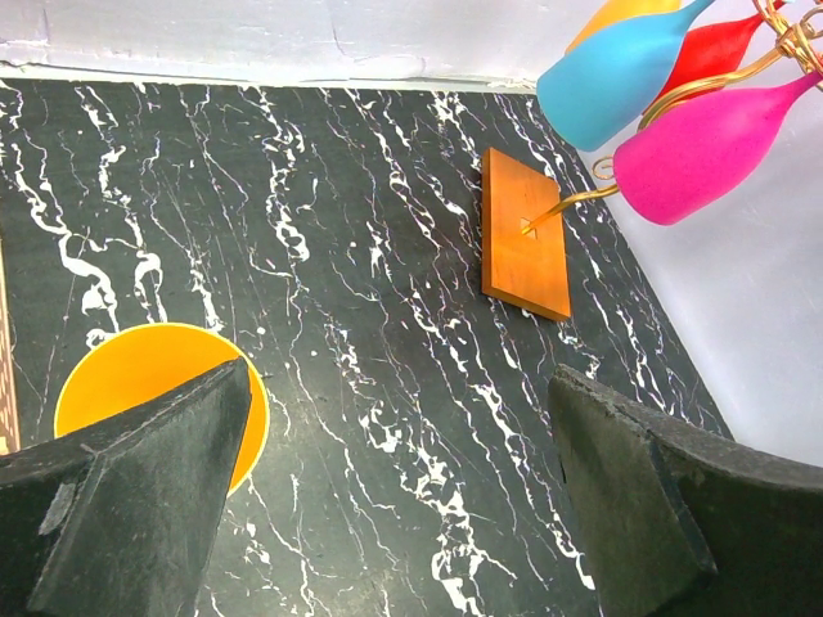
lateral offset of the yellow cup at pixel <144, 360> from the gripper fingers (inches)? Positive means left.
4.8
The yellow cup at pixel <144, 360> — how far ahead of the fingertips along the approach axis (inches)?
2.1
